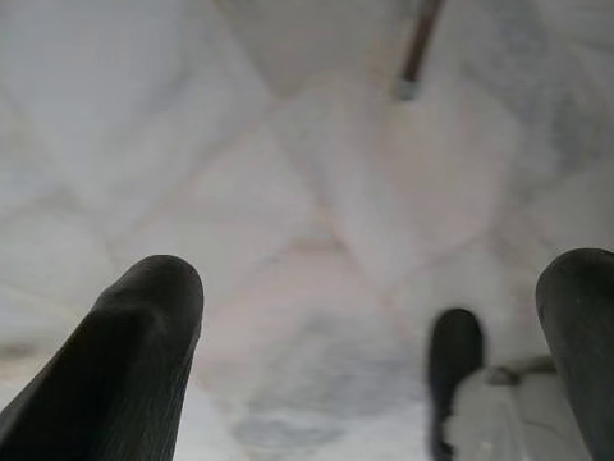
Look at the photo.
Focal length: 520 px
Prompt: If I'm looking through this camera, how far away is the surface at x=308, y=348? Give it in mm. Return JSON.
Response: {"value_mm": 613}

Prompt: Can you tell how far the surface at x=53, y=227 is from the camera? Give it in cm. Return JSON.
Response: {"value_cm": 65.0}

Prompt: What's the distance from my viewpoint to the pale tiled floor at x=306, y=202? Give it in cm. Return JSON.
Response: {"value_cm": 62.6}

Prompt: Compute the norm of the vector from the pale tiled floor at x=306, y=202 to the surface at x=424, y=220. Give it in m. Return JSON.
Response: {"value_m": 0.143}

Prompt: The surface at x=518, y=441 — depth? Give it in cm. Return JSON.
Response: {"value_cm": 24.3}

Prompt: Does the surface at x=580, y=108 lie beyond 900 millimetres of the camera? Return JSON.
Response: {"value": false}

